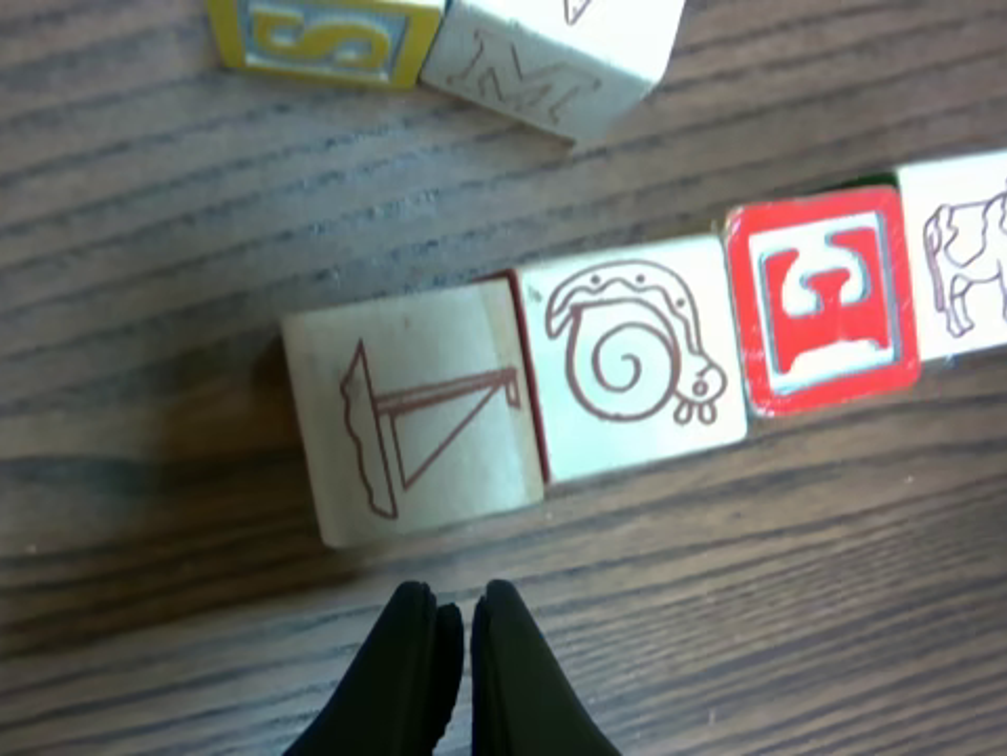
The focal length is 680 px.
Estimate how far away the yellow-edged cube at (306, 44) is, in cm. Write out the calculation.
Real size ≈ 3.1 cm
Edges: (219, 44), (431, 44)
Size in the image = 431 - 219 = 212 px
Distance = focal length × real size / size in the image = 680 × 3.1 / 212 = 9.9 cm
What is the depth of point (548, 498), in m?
0.12
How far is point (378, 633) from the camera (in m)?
0.08
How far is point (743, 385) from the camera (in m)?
0.10
